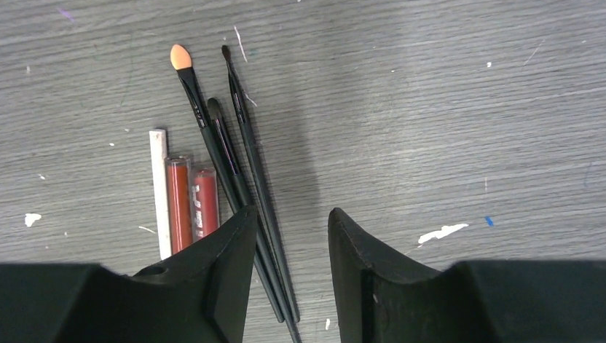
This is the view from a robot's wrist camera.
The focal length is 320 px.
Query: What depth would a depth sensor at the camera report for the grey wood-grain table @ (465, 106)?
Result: About 0.162 metres.
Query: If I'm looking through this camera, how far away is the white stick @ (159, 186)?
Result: About 0.165 metres.
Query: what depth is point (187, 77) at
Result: About 0.153 metres.
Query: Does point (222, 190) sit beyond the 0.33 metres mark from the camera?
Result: No.
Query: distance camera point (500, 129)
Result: About 0.166 metres.
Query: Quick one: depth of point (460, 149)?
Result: About 0.168 metres.
